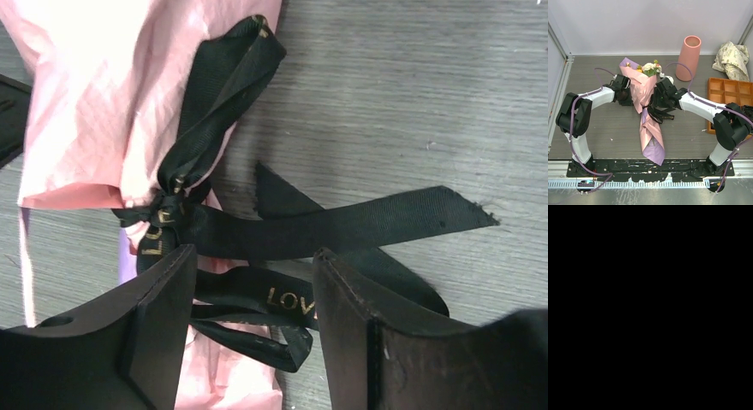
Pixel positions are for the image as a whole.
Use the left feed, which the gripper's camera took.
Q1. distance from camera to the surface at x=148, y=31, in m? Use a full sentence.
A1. The estimated depth of the surface at x=148, y=31 from the camera is 0.137 metres.

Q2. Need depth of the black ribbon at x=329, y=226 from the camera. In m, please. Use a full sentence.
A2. In this image, the depth of the black ribbon at x=329, y=226 is roughly 0.207 metres.

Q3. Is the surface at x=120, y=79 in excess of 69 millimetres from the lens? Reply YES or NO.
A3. YES.

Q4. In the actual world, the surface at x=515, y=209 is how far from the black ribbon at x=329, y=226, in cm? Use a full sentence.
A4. The distance of the surface at x=515, y=209 from the black ribbon at x=329, y=226 is about 9.1 centimetres.

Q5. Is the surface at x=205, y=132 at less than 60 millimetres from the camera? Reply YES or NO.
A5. NO.

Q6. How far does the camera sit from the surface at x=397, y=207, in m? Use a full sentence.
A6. The surface at x=397, y=207 sits 0.198 metres from the camera.

